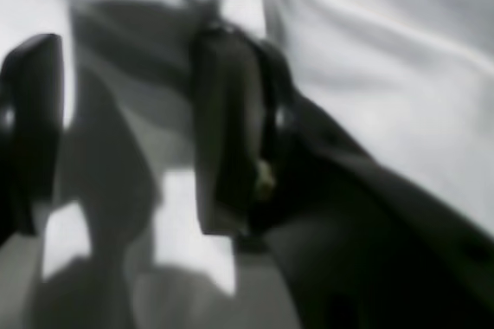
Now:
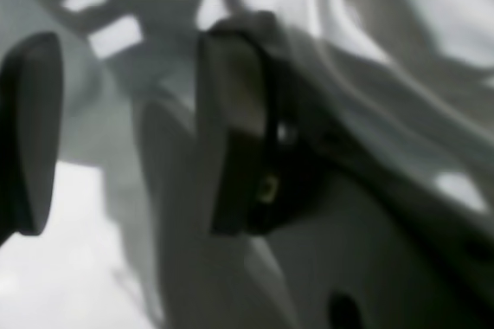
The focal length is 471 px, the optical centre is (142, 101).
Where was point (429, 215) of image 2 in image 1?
on the gripper
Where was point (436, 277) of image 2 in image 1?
on the gripper
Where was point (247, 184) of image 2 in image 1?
on the gripper
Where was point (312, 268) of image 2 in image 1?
on the gripper
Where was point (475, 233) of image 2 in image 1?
on the gripper
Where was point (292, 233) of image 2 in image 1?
on the gripper
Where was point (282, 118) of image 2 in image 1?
on the gripper
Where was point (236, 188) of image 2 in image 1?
on the gripper
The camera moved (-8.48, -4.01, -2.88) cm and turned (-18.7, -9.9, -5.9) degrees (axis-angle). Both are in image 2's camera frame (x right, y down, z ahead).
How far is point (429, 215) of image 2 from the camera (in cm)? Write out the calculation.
In image 1: it moves with the camera, so can't triangulate
Estimated depth: about 6.2 cm
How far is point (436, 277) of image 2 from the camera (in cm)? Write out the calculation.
In image 1: it moves with the camera, so can't triangulate
Estimated depth: about 5.5 cm
